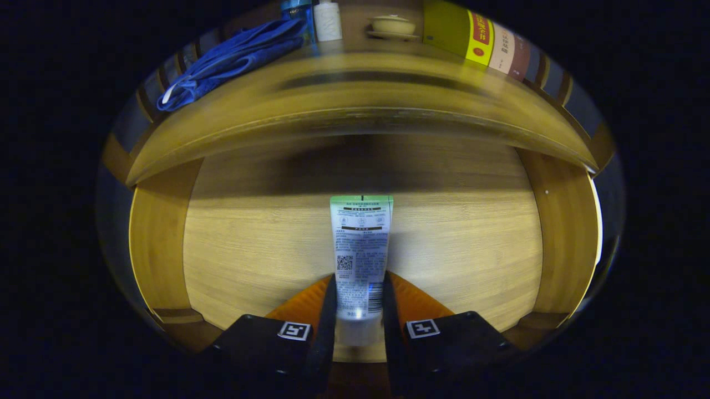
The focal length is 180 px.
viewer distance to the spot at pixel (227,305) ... 15.4 cm.
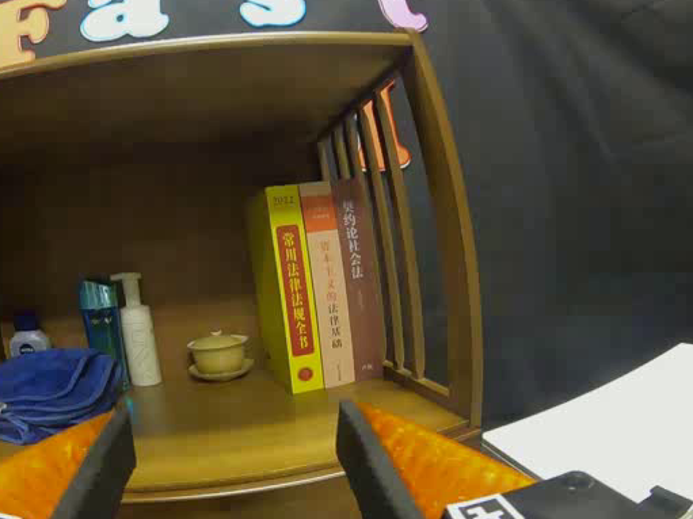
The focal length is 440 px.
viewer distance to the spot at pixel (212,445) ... 40.0 cm.
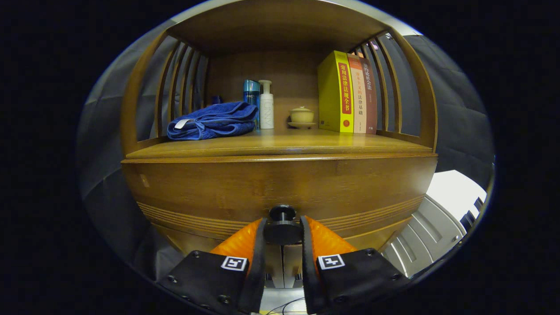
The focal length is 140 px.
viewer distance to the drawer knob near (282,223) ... 11.6 cm.
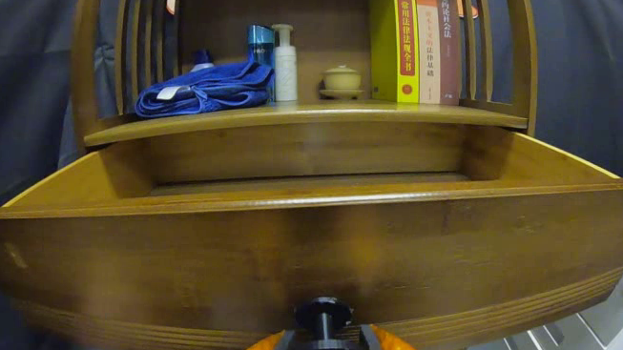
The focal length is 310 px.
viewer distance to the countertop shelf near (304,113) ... 34.1 cm.
